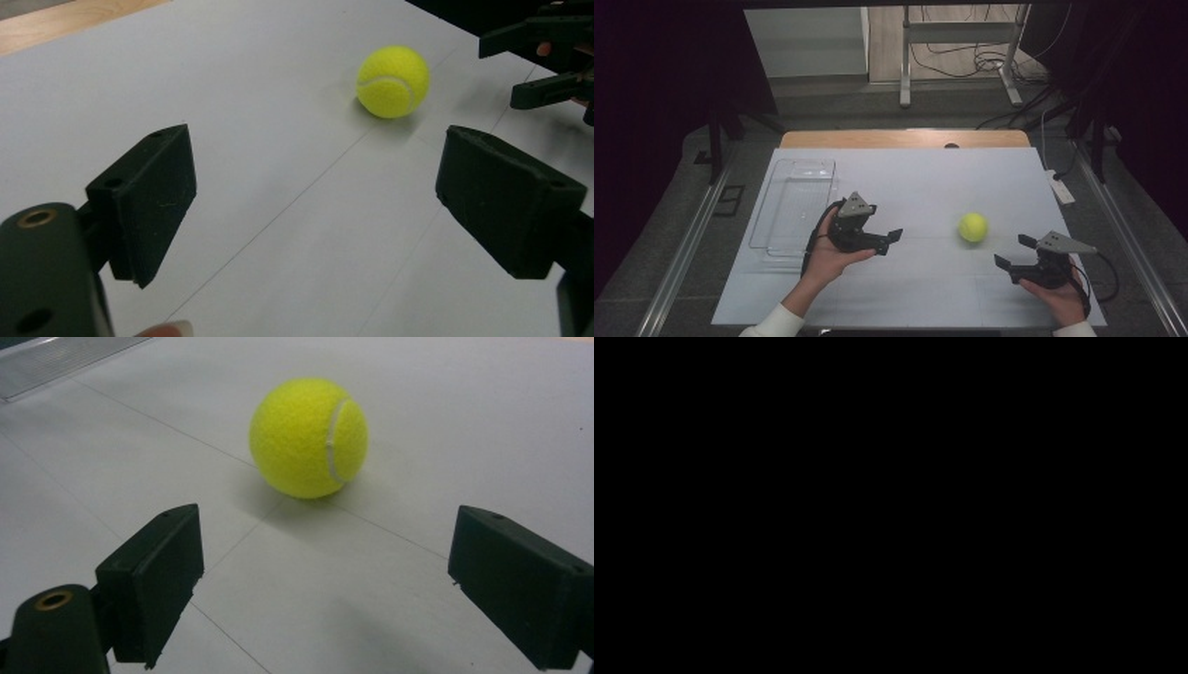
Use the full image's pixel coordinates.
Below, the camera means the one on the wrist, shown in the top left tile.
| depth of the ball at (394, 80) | 26.1 cm |
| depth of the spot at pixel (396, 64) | 26.1 cm |
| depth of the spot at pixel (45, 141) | 23.7 cm |
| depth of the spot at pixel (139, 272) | 7.3 cm |
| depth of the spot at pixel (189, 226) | 21.4 cm |
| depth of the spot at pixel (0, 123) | 24.1 cm |
